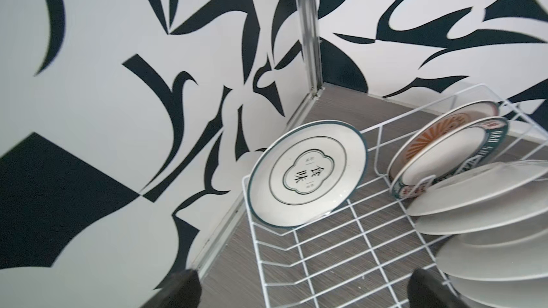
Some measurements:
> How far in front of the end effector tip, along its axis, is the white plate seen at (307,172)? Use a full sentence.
Counting only the direction the gripper points, the white plate seen at (307,172) is ahead of the jaw tips by 23.0cm.
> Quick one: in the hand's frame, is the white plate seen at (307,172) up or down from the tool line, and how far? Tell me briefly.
The gripper should go 7.8cm down.
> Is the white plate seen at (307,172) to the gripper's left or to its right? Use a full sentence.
In this image, the white plate seen at (307,172) sits on the gripper's right.
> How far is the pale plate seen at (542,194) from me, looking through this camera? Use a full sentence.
The distance from the camera to the pale plate seen at (542,194) is 22.9cm.
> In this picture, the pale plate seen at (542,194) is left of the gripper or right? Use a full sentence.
To line up with the pale plate seen at (542,194), the gripper must shift right.
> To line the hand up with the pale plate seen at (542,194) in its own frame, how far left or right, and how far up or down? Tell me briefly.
You'd move 25.7cm right and 4.5cm down.
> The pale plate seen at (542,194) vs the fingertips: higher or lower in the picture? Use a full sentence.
In the picture, the pale plate seen at (542,194) appears higher than the fingertips.
